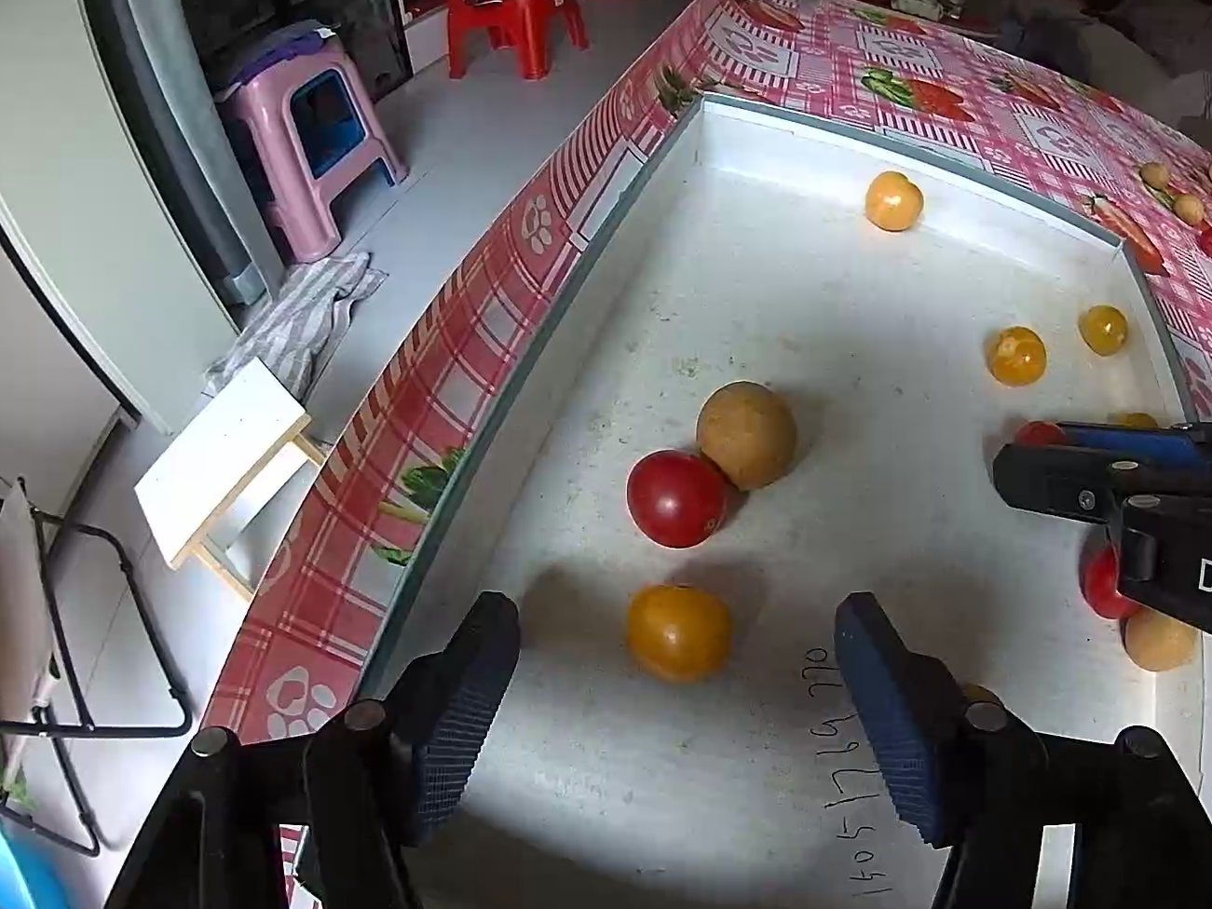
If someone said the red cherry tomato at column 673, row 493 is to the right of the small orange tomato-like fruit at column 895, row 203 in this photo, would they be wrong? yes
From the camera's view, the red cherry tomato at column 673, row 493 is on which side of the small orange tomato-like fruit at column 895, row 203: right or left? left
